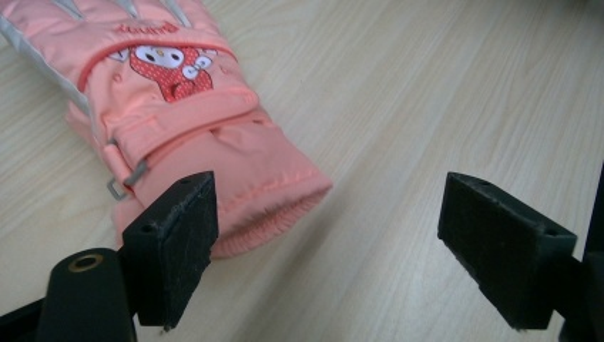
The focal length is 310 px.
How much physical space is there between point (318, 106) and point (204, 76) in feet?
0.252

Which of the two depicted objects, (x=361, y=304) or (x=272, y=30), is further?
(x=272, y=30)

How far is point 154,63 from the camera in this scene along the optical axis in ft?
0.501

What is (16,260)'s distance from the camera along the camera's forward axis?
149 mm

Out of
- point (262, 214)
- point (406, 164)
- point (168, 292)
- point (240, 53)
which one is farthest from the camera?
point (240, 53)

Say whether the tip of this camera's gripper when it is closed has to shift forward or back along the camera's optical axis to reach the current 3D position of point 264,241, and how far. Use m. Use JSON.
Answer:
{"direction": "forward", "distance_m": 0.045}

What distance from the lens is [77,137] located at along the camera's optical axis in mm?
179

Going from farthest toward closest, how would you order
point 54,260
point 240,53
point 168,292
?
1. point 240,53
2. point 54,260
3. point 168,292

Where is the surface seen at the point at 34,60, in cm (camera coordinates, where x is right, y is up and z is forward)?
(-12.8, 5.3, 14.7)

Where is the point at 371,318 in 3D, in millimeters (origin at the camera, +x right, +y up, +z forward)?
(35, -73, 152)

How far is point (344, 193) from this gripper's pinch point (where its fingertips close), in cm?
6.9

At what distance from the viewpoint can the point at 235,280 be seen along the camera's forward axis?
155mm

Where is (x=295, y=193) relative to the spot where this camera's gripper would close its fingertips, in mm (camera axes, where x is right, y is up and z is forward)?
(-13, -3, 19)

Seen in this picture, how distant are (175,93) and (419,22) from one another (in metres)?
0.205

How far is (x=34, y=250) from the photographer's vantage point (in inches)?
5.98

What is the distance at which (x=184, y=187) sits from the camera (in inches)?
3.31

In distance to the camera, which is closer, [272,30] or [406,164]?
[406,164]

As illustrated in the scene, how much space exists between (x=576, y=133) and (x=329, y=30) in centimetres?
19.1

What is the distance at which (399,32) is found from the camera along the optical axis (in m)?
0.244

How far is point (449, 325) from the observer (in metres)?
0.154

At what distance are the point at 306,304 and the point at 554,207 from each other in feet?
0.535

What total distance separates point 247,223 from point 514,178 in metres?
0.174

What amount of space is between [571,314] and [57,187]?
0.215 metres

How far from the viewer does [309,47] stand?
0.744 ft

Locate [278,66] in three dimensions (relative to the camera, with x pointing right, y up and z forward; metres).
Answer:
(-0.015, 0.073, 0.216)

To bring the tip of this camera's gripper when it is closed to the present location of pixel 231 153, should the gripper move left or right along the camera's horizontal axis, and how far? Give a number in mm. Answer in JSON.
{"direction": "left", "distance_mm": 40}

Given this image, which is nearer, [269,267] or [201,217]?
[201,217]
